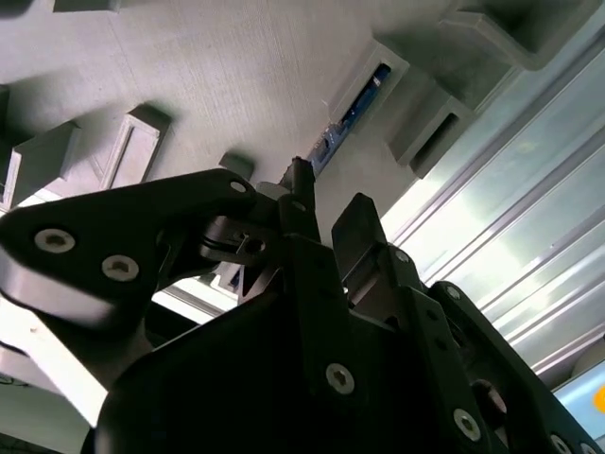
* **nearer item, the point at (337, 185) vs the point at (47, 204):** point at (47, 204)
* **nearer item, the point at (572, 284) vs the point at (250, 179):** point at (250, 179)
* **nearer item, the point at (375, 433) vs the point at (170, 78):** point at (375, 433)
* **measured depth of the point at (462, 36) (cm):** 15.8
